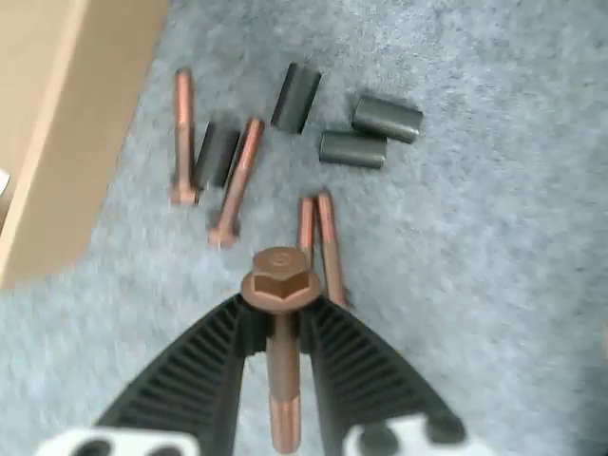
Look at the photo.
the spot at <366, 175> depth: 24.1cm
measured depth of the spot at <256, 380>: 26.4cm
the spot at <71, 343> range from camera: 27.3cm
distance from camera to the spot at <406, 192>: 24.1cm
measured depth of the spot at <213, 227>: 23.9cm
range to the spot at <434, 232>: 24.2cm
